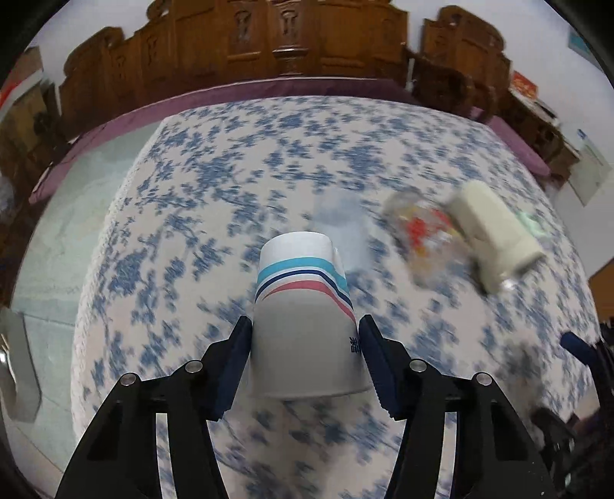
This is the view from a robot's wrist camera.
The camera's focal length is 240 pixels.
How much distance separates the camera from the surface at (187, 197)?
Answer: 0.302m
quick check: the surface at (352, 358) or the surface at (152, 124) closer to cam?
Answer: the surface at (352, 358)
Which sits in front relative to the camera, the surface at (112, 283) or the surface at (319, 142)?
Answer: the surface at (112, 283)
Estimate the camera's range to the surface at (469, 321).
Answer: 0.220m
Tell me how far into the scene the surface at (225, 395) sits, measured from the camera.
Answer: 0.072m
Between the surface at (469, 321) and the surface at (152, 124), how far is it?
Answer: 0.776m
